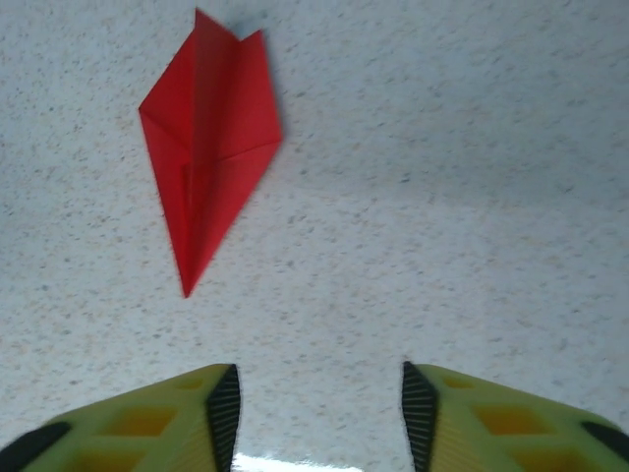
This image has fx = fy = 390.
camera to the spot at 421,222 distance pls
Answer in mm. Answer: 273 millimetres
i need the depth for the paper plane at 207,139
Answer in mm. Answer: 269 millimetres
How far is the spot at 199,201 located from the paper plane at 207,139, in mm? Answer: 44 millimetres
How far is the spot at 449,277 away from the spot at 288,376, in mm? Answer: 131 millimetres
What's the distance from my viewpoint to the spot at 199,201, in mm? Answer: 270 millimetres
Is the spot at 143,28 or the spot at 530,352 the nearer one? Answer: the spot at 530,352
